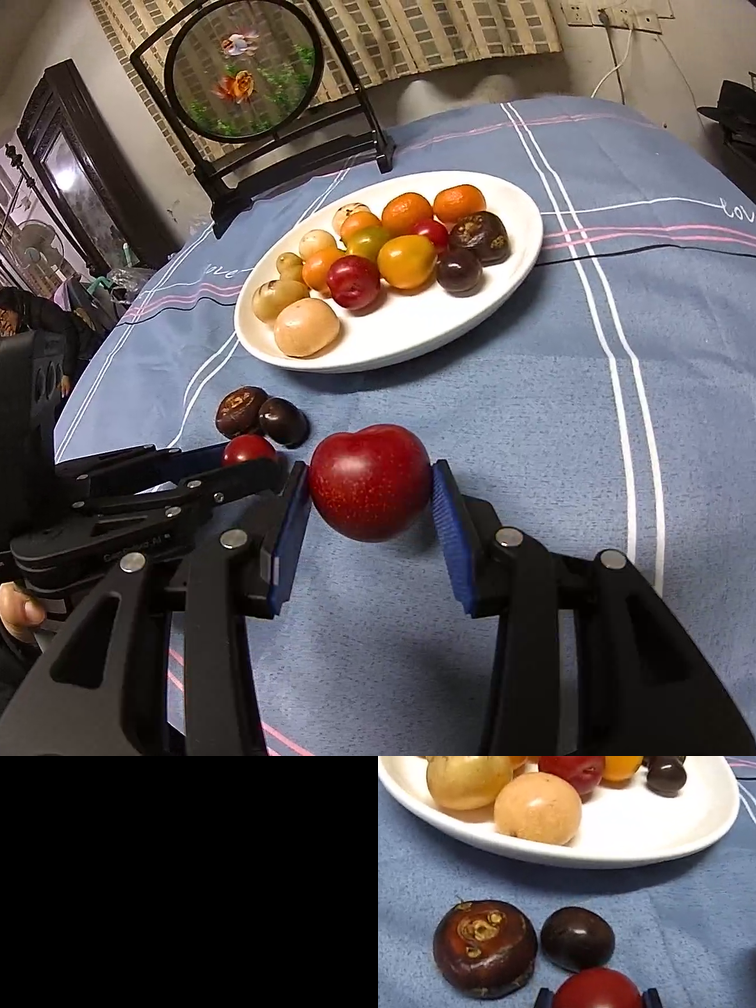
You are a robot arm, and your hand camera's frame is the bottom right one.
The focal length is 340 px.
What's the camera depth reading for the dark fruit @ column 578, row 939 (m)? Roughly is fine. 0.13
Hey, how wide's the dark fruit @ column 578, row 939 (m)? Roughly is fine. 0.03
